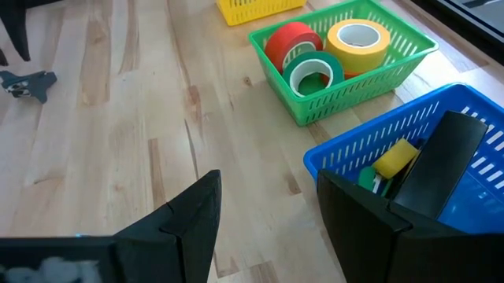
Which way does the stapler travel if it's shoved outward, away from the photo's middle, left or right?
right
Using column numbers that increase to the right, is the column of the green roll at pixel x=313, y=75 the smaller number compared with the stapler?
yes
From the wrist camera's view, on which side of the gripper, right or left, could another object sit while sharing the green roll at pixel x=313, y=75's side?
right
